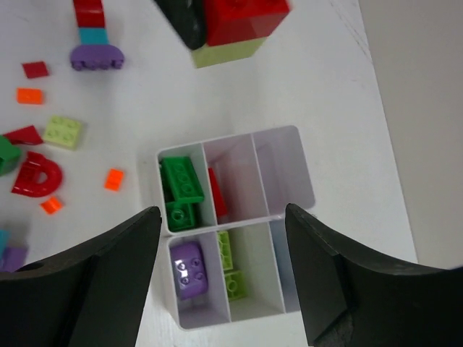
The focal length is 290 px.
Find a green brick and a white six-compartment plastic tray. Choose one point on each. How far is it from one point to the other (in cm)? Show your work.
Green brick: at (63, 130), depth: about 32.7 cm
White six-compartment plastic tray: at (257, 165), depth: about 30.7 cm
Offset in the image plane: about 22.6 cm
Depth offset = 32.7 - 30.7 = 2.0 cm
Distance = sqrt(offset in the image plane^2 + depth offset^2) = sqrt(22.6^2 + 2.0^2) = 22.7 cm
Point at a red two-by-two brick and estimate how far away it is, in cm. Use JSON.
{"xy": [235, 21], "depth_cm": 10.4}
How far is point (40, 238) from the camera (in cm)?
31.2
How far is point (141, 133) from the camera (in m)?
0.380
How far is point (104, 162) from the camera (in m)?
0.354
